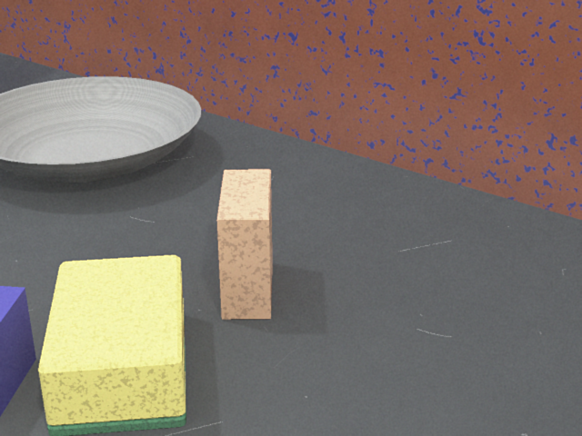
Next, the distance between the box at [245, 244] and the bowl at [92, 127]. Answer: 32.2cm
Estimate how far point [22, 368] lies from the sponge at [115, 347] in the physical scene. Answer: 7.3cm
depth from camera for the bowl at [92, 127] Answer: 80.3cm
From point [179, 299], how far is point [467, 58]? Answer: 42.3cm
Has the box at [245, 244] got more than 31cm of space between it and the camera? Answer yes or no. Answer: Yes
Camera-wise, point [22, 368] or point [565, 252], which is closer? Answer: Point [22, 368]
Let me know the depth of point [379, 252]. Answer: 62.1cm
